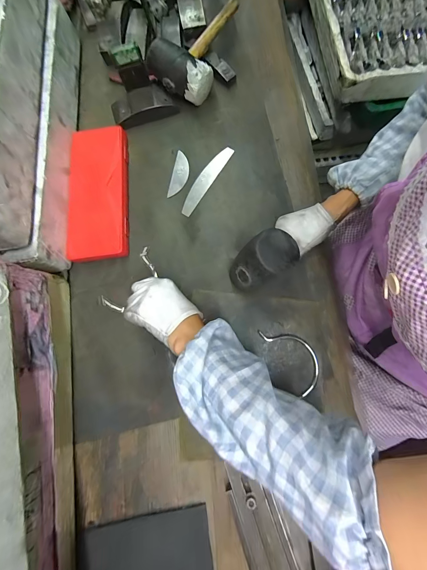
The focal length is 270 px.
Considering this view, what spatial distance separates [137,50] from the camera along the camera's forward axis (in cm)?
43.5

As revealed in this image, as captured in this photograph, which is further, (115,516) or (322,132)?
(322,132)

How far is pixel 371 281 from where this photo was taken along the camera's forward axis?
1.306 feet

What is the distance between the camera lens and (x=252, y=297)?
45.5 centimetres

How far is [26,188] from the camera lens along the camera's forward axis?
412 millimetres

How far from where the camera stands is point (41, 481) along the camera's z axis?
0.35 meters

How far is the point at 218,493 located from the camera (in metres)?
0.44

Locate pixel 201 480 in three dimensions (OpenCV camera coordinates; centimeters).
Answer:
(-1.3, 27.8, 44.3)

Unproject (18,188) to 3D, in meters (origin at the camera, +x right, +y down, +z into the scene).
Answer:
(-0.267, -0.139, 0.396)

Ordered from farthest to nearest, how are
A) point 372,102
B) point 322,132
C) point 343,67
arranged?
point 322,132
point 372,102
point 343,67

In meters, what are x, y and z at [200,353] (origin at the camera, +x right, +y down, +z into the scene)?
(-0.012, 0.073, 0.327)

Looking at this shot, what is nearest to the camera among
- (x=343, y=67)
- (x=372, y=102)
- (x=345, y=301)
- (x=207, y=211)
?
(x=345, y=301)

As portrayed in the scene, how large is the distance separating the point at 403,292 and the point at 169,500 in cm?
42.6

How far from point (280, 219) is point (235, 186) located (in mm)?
129

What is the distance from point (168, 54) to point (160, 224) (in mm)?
309

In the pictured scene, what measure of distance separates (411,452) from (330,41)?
938 millimetres

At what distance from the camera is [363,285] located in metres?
0.41

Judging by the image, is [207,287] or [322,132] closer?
[207,287]

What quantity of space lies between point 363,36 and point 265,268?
0.80 meters

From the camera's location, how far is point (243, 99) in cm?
52.0

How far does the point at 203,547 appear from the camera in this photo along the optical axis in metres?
0.43

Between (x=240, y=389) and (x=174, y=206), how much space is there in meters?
0.34
